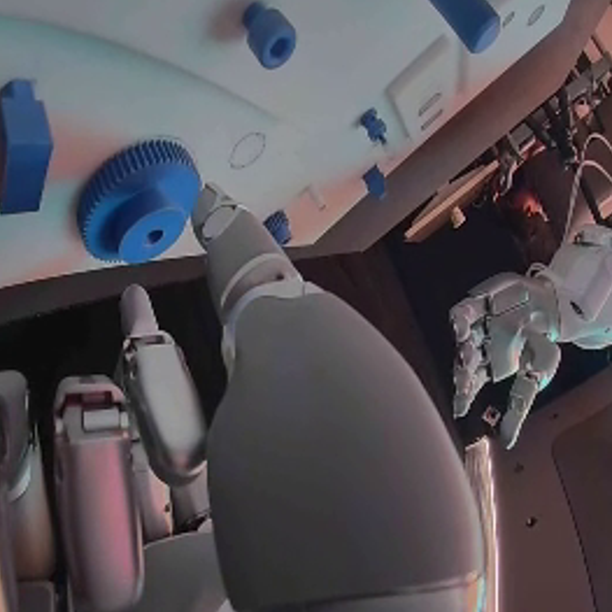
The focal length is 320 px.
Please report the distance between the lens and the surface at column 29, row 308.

~0.136 meters.

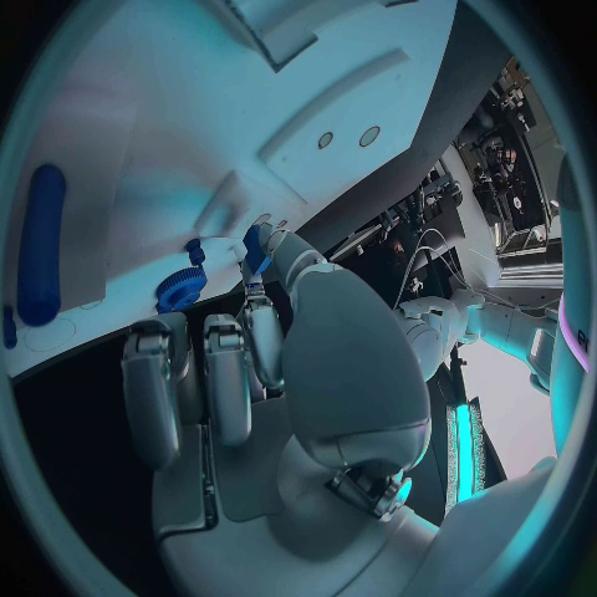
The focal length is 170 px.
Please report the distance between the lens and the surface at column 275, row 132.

~0.082 meters.

